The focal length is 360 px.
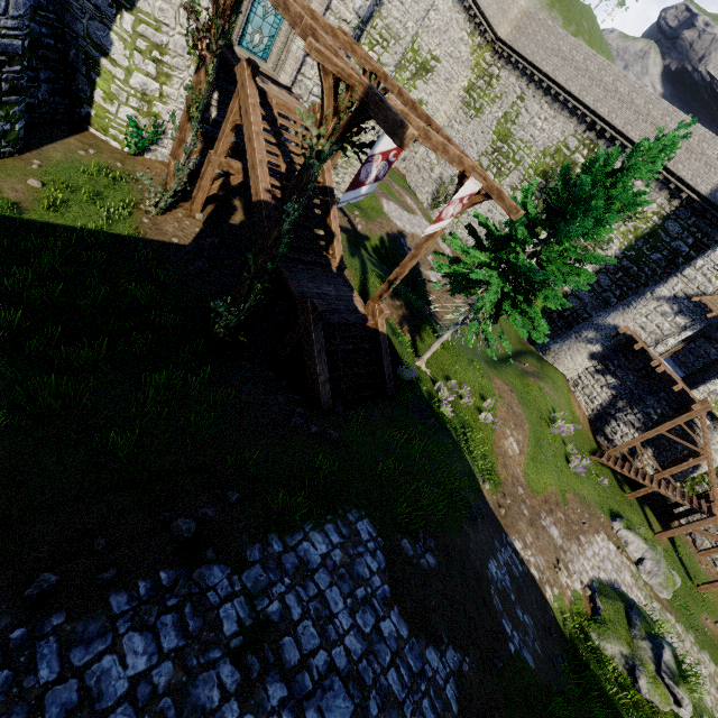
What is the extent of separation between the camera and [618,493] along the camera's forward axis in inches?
867

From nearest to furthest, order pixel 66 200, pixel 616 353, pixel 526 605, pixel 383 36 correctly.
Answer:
1. pixel 526 605
2. pixel 66 200
3. pixel 383 36
4. pixel 616 353

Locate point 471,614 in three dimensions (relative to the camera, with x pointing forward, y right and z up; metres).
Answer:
(7.51, 2.36, -5.34)

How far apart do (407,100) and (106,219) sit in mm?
10892

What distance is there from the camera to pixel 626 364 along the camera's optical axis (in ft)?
81.7

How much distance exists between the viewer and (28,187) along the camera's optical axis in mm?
10508

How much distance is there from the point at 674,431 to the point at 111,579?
29.9 metres

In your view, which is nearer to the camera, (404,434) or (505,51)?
(404,434)

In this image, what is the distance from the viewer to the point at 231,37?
12969 millimetres

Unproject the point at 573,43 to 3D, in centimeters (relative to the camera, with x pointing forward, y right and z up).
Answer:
(2734, 1636, 2405)

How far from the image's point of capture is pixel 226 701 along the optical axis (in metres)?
3.94

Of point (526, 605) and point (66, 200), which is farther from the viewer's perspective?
point (66, 200)

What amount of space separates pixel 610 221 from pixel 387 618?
11900mm

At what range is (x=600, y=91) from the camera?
2645 cm

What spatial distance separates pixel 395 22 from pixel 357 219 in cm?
967

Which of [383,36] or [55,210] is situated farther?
[383,36]

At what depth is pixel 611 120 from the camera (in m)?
26.1

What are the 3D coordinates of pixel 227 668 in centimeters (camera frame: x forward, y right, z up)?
(415, -152, -357)

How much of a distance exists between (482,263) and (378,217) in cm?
1448

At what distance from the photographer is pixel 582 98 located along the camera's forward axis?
27.2 m

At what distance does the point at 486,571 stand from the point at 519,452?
9.06 m

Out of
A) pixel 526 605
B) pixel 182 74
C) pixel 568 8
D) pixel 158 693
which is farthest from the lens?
pixel 568 8

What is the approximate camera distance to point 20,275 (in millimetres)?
8789
